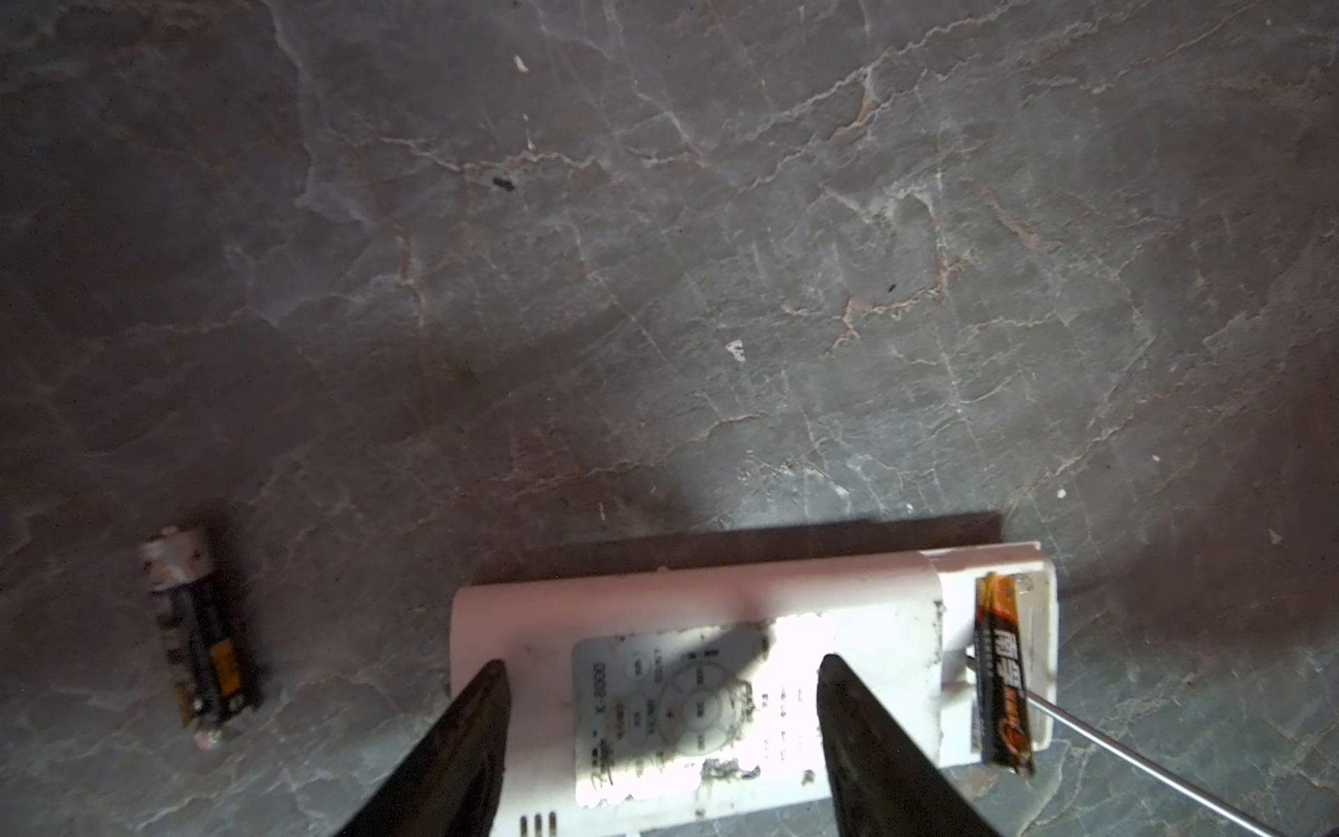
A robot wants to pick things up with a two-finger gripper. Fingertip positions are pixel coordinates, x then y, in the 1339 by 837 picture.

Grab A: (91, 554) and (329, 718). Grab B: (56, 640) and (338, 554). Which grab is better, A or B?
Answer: B

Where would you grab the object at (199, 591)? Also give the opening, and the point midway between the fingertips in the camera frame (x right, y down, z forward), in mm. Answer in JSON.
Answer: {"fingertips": [[123, 647], [293, 603]], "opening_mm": 32, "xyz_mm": [-96, 41, 100]}

